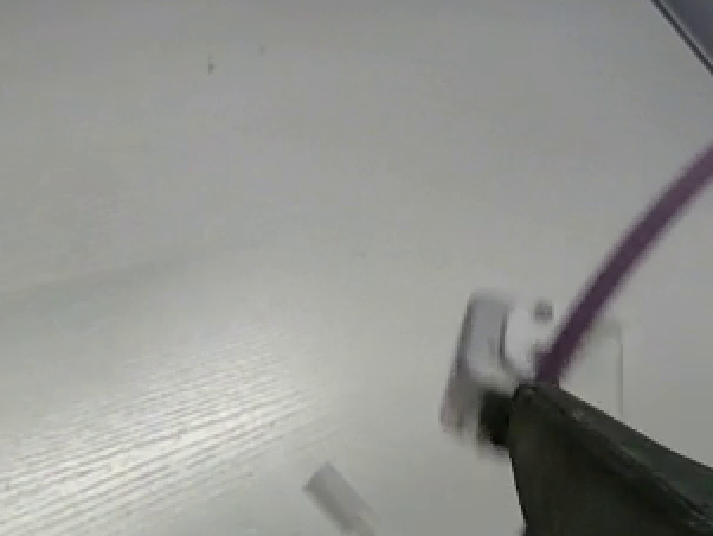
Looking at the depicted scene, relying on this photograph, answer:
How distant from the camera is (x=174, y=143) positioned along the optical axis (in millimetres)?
546

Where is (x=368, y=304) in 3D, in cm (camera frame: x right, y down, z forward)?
(0.6, 2.2, 54.0)

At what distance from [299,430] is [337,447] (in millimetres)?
22

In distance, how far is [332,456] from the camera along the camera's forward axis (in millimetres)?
478

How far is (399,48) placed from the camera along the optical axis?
2.221 ft

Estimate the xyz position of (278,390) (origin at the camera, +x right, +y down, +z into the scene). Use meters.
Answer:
(-0.042, 0.064, 0.486)

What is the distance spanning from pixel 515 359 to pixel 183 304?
10.79 inches

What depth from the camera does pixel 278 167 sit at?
570 mm

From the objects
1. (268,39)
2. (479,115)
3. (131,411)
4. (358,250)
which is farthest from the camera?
(479,115)

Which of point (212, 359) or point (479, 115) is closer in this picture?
point (212, 359)

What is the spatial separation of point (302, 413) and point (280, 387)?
0.058 feet

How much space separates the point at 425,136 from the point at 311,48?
98mm

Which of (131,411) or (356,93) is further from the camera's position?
(356,93)

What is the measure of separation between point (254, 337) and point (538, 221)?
0.774 feet

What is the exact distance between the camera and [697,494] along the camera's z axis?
98 mm

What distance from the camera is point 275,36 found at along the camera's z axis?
24.87 inches

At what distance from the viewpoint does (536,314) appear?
0.267 m

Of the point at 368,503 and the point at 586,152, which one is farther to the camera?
the point at 586,152

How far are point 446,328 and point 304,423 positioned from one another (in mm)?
117

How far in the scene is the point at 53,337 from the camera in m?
0.448

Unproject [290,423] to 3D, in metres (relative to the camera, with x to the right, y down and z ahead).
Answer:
(-0.035, 0.081, 0.478)

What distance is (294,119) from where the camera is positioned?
1.959 feet

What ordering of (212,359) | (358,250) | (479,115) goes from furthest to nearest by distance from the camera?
(479,115), (358,250), (212,359)
